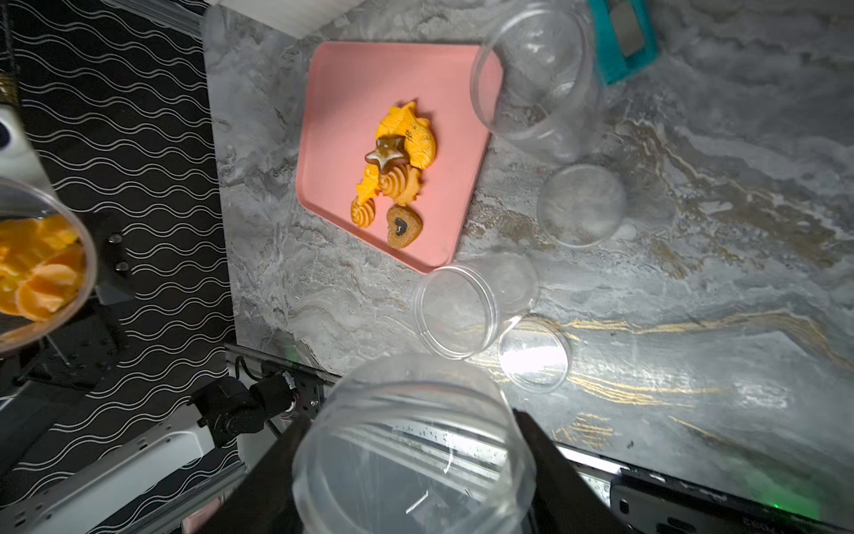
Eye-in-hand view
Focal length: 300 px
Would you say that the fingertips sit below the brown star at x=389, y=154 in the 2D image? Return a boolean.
True.
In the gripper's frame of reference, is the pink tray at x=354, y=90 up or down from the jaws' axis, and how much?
10cm up.
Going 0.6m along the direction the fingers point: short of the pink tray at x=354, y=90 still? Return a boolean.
False
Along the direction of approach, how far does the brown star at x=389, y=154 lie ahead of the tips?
28cm.
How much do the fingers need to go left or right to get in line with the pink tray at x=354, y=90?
8cm to the left.
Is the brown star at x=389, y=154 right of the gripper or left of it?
Left.
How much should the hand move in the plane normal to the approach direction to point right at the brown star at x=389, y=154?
3cm to the left, 4cm up.
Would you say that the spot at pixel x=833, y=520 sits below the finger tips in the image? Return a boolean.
True.
